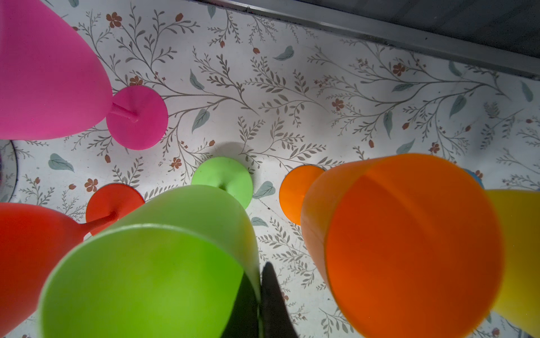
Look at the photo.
> Say the depth of point (86, 214). Use mm.
237 millimetres
> What is the true 3D distance from point (223, 106) to point (86, 214) in mm?
213 millimetres
> Of the two, point (428, 323) and point (42, 191), which one is farther back?
Point (42, 191)
> From the camera, how far is point (314, 121) in mm?
248 millimetres
> For this image, determine the depth of point (345, 138). Use mm.
250 millimetres
> What is the distance between the camera and point (62, 197) in mm?
237 millimetres
> Tell me the distance from the camera to point (223, 106). Use mm.
243 millimetres
